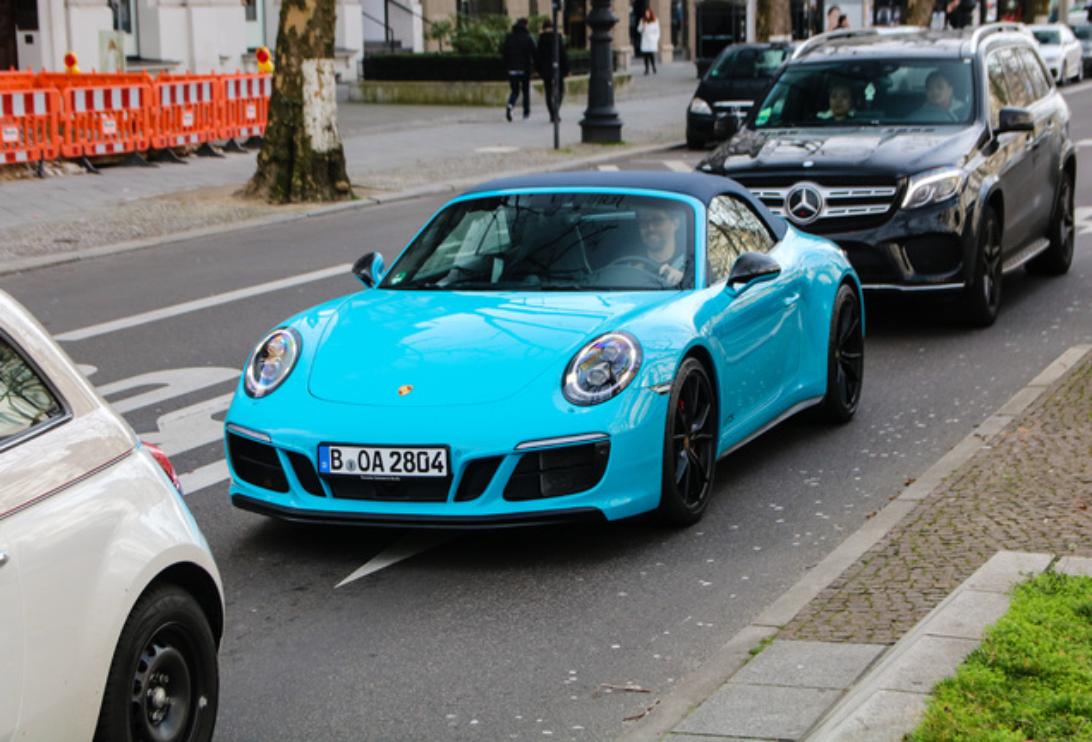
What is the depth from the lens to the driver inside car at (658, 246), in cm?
741.0
